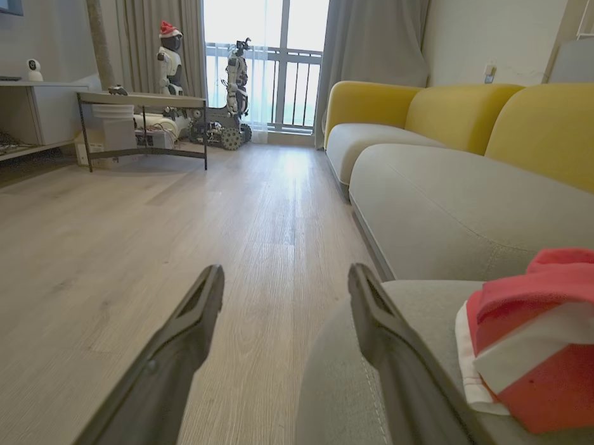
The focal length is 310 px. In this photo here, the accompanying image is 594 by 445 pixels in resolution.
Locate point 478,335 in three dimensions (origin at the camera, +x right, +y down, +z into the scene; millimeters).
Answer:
(117, 73, 208)

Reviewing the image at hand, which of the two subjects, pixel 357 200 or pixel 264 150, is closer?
pixel 357 200

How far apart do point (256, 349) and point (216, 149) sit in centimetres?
258.9

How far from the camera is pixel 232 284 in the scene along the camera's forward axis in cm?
92.5

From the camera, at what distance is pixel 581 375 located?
0.530 feet

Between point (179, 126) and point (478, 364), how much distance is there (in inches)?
135.45

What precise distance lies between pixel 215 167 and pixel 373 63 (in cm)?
204.0

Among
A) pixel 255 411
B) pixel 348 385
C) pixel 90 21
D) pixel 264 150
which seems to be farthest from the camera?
pixel 264 150

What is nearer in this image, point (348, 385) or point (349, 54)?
point (348, 385)

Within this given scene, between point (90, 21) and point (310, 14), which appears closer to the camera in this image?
point (90, 21)

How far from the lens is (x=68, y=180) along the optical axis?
174.7cm

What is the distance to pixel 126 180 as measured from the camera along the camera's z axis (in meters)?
1.84

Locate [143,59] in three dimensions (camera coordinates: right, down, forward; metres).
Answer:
(-1.510, -1.612, 3.011)

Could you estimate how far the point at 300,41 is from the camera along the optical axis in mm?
3361

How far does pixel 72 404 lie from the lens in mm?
537

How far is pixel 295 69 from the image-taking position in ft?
11.48

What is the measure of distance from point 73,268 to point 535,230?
1167 millimetres

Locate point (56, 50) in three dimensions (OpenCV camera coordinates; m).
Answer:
(-1.727, -1.243, 2.141)

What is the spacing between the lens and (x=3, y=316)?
0.71 m

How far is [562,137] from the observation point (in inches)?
42.73

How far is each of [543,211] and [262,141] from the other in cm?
324.4

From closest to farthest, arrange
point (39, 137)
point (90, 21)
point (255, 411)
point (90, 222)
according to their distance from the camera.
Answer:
point (255, 411)
point (90, 222)
point (39, 137)
point (90, 21)

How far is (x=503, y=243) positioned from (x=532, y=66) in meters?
1.74
